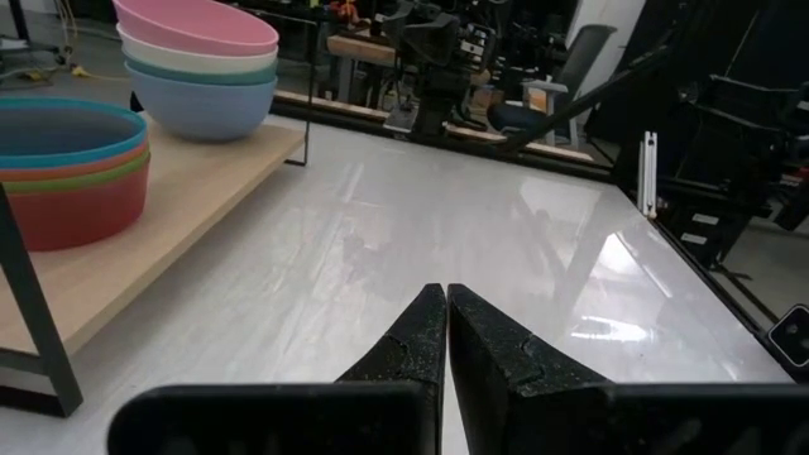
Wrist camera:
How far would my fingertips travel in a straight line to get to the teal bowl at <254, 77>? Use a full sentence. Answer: From the end effector fingertips to the teal bowl at <254, 77> it is 394 millimeters.
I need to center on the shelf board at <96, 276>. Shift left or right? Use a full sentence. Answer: Relative to my fingers, the shelf board at <96, 276> is on my left.
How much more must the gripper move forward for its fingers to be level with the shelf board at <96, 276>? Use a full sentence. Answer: The axial distance from the jaws to the shelf board at <96, 276> is 124 millimeters.
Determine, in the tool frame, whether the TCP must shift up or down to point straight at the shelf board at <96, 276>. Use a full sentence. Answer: To aim directly at the shelf board at <96, 276>, the end effector must shift, in its own frame, down.
